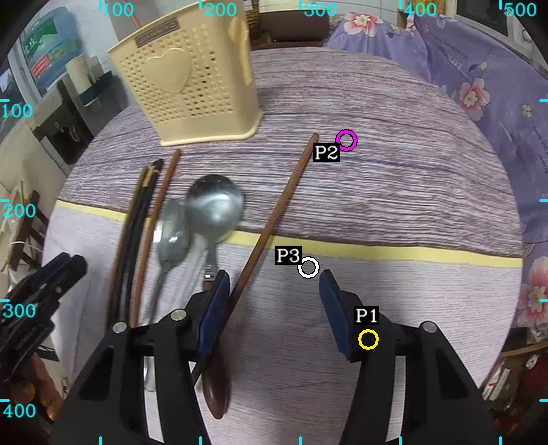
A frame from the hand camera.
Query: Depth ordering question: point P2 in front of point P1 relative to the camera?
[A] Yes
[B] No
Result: B
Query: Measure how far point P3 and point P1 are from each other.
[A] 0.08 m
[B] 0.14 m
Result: A
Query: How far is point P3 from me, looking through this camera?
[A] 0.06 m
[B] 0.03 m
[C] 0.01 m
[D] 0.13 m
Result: D
